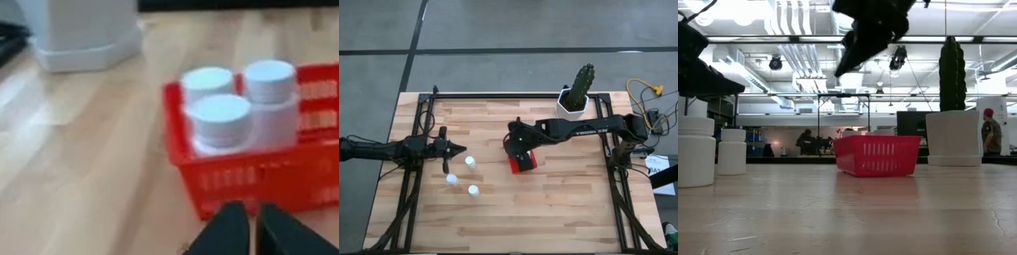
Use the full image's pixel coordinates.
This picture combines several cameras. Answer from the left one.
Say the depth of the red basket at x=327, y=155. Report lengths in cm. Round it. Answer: 30 cm
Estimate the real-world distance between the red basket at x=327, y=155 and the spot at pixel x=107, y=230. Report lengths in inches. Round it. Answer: 6 in
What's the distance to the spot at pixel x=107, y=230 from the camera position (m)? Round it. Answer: 0.34 m
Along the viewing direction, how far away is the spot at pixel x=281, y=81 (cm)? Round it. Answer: 33 cm
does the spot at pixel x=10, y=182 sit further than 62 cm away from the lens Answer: nope
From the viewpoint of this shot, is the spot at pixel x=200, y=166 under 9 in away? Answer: nope
